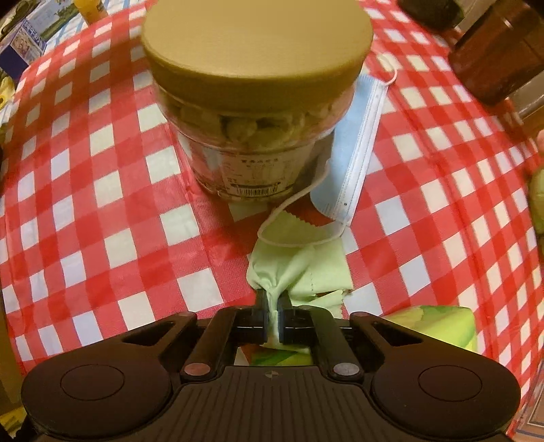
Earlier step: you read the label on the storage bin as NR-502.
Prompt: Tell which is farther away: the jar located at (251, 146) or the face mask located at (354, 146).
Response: the face mask

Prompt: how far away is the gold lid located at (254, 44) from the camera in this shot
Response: 5.9 centimetres

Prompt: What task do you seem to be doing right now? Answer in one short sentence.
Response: You seem to be picking up a crumpled pale green tissue or cloth from the table.

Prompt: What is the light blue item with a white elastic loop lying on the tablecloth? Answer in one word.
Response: Mask

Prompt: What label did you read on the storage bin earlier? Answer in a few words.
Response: NR-502

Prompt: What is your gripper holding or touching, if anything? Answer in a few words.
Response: A crumpled pale green tissue or cloth

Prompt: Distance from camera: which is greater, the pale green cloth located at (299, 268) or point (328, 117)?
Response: the pale green cloth located at (299, 268)

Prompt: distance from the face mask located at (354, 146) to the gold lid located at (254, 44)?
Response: 16.5 centimetres

